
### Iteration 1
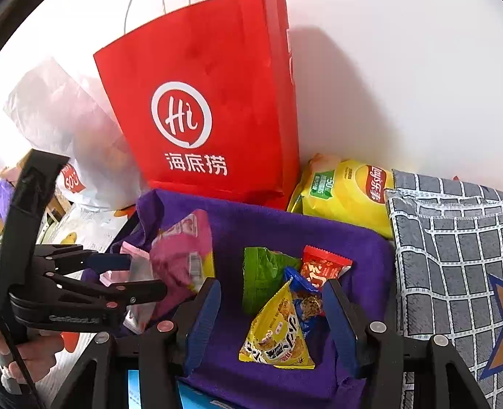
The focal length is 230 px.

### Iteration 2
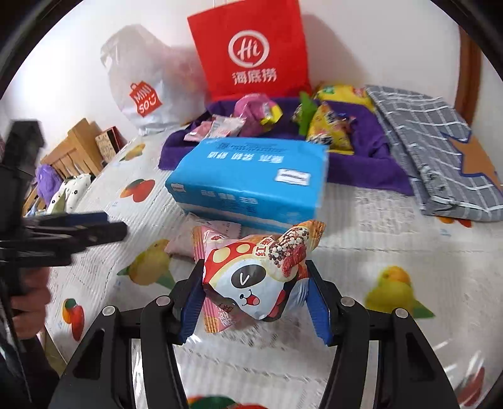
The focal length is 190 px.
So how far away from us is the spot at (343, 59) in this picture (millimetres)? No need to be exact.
317 millimeters
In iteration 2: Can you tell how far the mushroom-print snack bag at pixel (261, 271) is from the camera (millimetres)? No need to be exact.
83 millimeters
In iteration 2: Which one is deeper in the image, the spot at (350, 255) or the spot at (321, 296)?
the spot at (350, 255)
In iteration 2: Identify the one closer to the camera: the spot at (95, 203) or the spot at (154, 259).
the spot at (154, 259)
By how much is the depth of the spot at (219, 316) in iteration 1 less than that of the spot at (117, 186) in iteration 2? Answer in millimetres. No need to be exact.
99 millimeters
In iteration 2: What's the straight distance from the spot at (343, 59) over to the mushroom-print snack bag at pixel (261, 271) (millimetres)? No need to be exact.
500 millimeters
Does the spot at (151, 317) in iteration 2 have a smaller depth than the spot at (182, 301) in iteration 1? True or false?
true
